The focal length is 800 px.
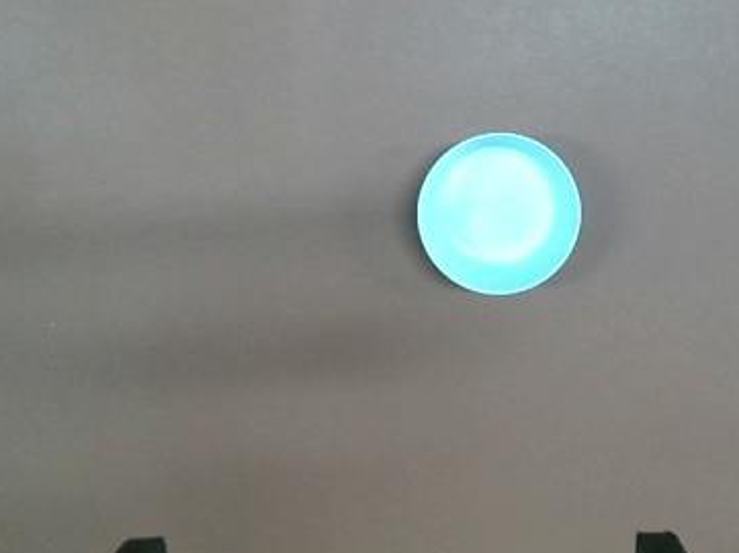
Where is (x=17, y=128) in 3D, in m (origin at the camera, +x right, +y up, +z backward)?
(-0.273, 0.117, -0.647)

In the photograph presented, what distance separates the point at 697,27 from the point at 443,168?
219 mm

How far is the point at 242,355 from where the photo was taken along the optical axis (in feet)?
2.198

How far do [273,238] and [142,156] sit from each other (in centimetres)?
12.0

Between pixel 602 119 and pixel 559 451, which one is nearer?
pixel 602 119

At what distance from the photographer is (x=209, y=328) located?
0.668m

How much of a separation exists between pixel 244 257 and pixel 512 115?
0.241 m

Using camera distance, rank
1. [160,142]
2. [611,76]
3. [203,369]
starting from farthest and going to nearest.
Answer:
[203,369]
[160,142]
[611,76]

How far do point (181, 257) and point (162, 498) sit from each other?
0.216 meters

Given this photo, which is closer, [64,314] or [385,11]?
[385,11]

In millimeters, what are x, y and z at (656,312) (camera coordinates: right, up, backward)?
(232, -29, -621)

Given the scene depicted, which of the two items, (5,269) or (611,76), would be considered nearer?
(611,76)

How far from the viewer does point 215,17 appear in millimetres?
609

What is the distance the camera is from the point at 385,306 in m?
0.647

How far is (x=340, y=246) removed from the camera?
25.16 inches

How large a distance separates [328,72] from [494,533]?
16.12 inches

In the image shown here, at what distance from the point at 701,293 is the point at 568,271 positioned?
0.109 metres

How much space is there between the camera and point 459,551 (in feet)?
2.263

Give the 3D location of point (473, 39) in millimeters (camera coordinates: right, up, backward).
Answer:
(79, 179, -590)

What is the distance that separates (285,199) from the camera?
25.01 inches

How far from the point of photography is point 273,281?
0.652 meters

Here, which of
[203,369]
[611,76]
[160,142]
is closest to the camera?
[611,76]

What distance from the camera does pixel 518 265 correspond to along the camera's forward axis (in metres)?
0.606
